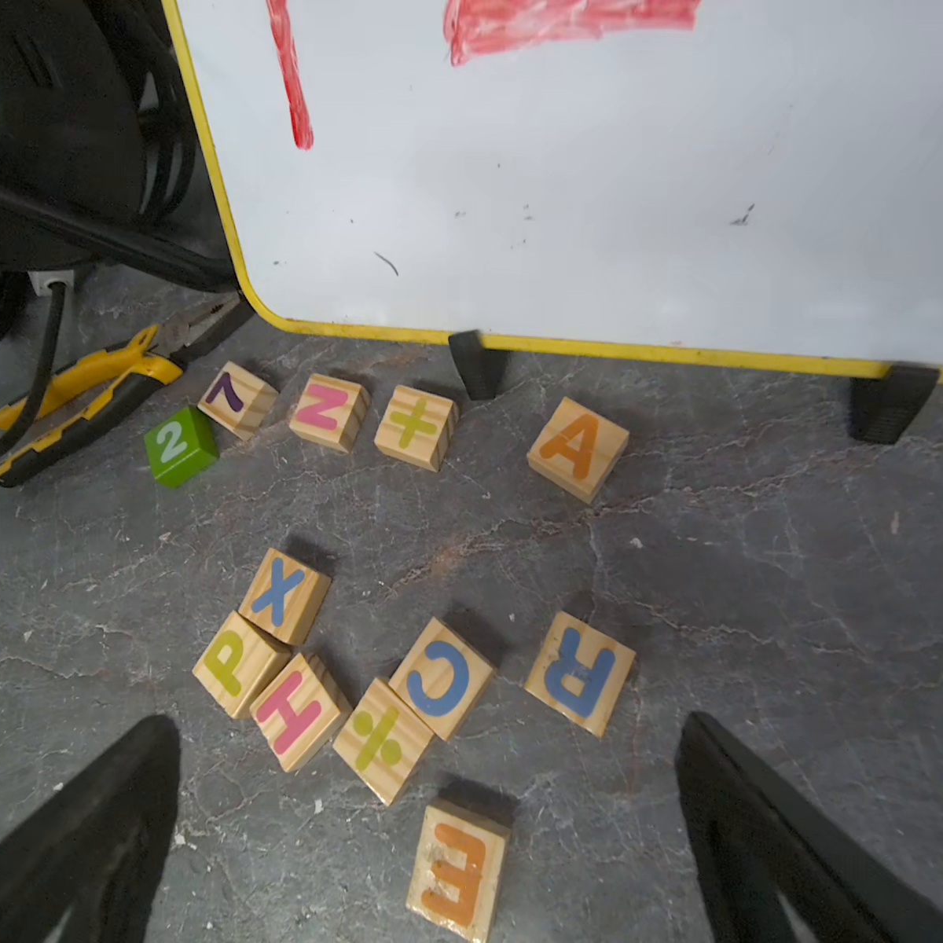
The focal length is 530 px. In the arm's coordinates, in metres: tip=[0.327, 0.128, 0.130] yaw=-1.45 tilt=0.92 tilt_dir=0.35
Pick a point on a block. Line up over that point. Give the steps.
Block: pixel (575, 449)
Going straight down, the gripper lands at: (520, 734)
Gap right in the picture ≈ 0.031 m
Gap up in the picture ≈ 0.099 m
Picture right, in the arm's axes = (cos(yaw), sin(yaw)) = (cos(-1.45), sin(-1.45)) = (0.121, -0.993)
Picture up, in the arm's axes = (-sin(yaw), cos(yaw)) = (0.993, 0.121)
Move = gap right × picture right + gap up × picture up = 0.031 × (0.121, -0.993) + 0.099 × (0.993, 0.121) = (0.102, -0.019) m
Target = tip + move = (0.327, 0.128) + (0.102, -0.019) = (0.429, 0.109) m
Distance to move = √(0.102² + (-0.019)²) = 0.104 m
Lined up before moving (within 0.02 m)? 0.104 ≥ 0.02, so no
